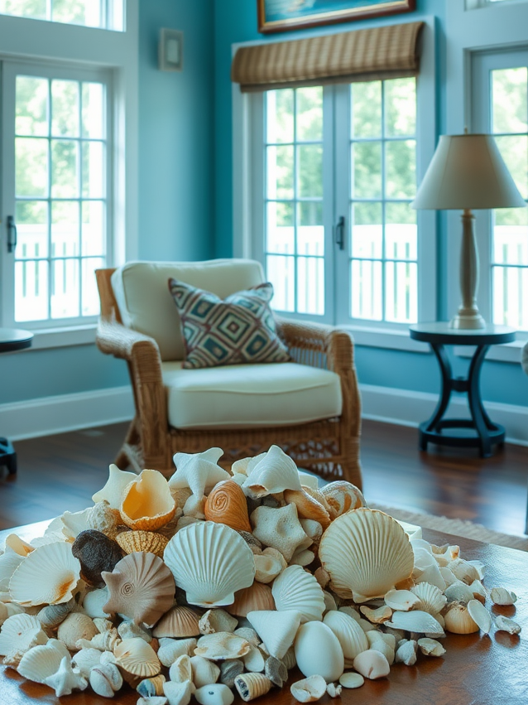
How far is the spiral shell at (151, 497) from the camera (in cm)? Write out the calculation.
Edge pixels: (147, 470), (147, 530)
Physical span ≈ 8.4 cm
Apparent span = 530 - 470 = 60 px
Focal length ≈ 990 px
Distance from the camera = focal length · physical span / apparent span = 990 · 8.4 / 60 = 138.6 cm
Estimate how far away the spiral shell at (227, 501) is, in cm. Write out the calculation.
Edge pixels: (231, 478), (231, 527)
Physical span ≈ 6.7 cm
Apparent span = 527 - 478 = 49 px
Distance from the camera = focal length · physical span / apparent span = 990 · 6.7 / 49 = 135.4 cm
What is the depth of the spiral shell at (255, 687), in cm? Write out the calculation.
Edge pixels: (237, 691), (266, 677)
Physical span ≈ 3.8 cm
Apparent span = √((266 - 237)² + (691 - 677)²) = 32 px
Distance from the camera = focal length · physical span / apparent span = 990 · 3.8 / 32 = 117.6 cm
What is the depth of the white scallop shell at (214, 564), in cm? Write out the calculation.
Edge pixels: (164, 562), (254, 562)
Physical span ≈ 11.5 cm
Apparent span = 254 - 164 = 90 px
Distance from the camera = focal length · physical span / apparent span = 990 · 11.5 / 90 = 126.5 cm
